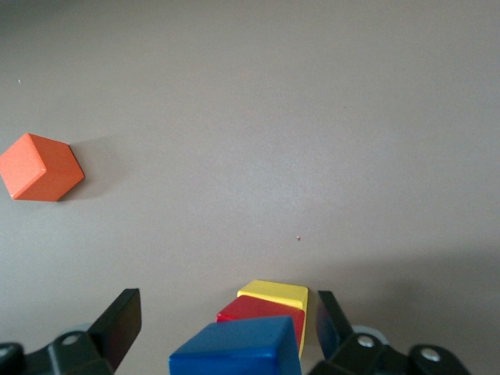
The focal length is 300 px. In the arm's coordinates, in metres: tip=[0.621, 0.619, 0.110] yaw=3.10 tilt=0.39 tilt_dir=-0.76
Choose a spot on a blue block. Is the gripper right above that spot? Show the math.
Blue block: pixel (245, 347)
Going straight down, the gripper lands at: (276, 271)
Error right in the image ~ 0.018 m, after correcting for the viewing angle (in raw pixels, the point is left of the landing spot)
Error up in the image ~ -0.011 m
Image right, in the arm's axes = (cos(yaw), sin(yaw)) = (cos(3.10), sin(3.10)) = (-0.999, 0.042)
Image up, in the arm's axes = (-sin(yaw), cos(yaw)) = (-0.042, -0.999)
Move = error right * image right + error up * image up = 0.018 * (-0.999, 0.042) + (-0.011) * (-0.042, -0.999) = (-0.018, 0.012) m
New position = tip + move = (0.621, 0.619) + (-0.018, 0.012) = (0.603, 0.631) m
Distance to move = sqrt((-0.018)**2 + 0.012**2) = 0.022 m
Lined up (within 0.02 m)? 0.022 >= 0.02, so no
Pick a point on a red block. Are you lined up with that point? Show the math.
Red block: pixel (245, 308)
Going straight down, the gripper lands at: (276, 271)
Error right in the image ~ -0.002 m
Error up in the image ~ -0.012 m
Image right, in the arm's axes = (cos(yaw), sin(yaw)) = (cos(3.10), sin(3.10)) = (-0.999, 0.042)
Image up, in the arm's axes = (-sin(yaw), cos(yaw)) = (-0.042, -0.999)
Move = error right * image right + error up * image up = -0.002 * (-0.999, 0.042) + (-0.012) * (-0.042, -0.999) = (0.003, 0.012) m
New position = tip + move = (0.621, 0.619) + (0.003, 0.012) = (0.624, 0.631) m
Distance to move = sqrt(0.003**2 + 0.012**2) = 0.012 m
Lined up (within 0.02 m)? 0.012 < 0.02, so yes
